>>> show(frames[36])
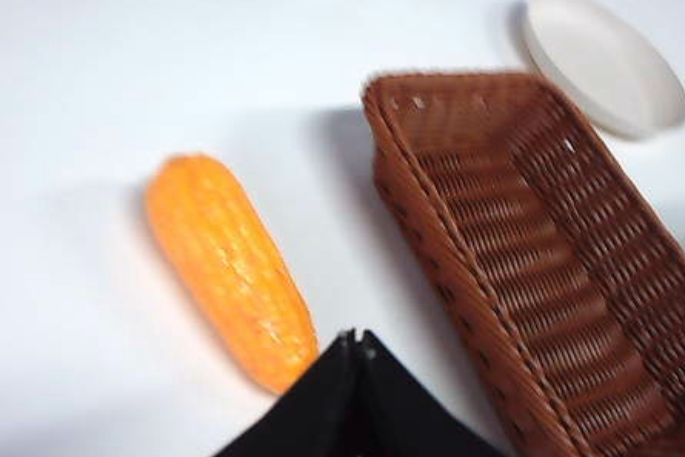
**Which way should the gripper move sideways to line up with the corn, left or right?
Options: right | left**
left

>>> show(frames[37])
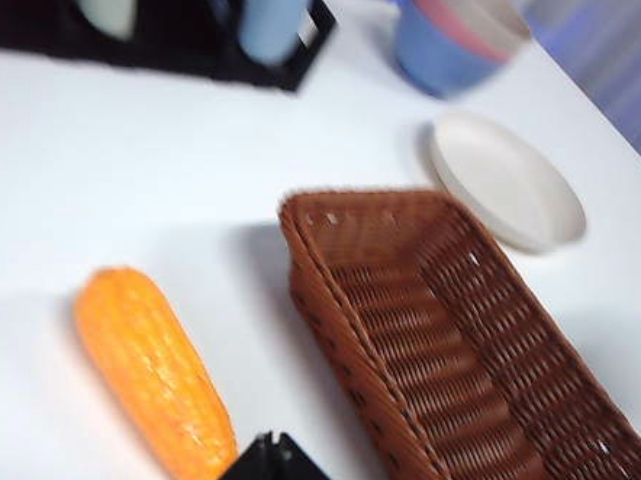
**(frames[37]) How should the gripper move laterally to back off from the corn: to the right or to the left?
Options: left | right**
right

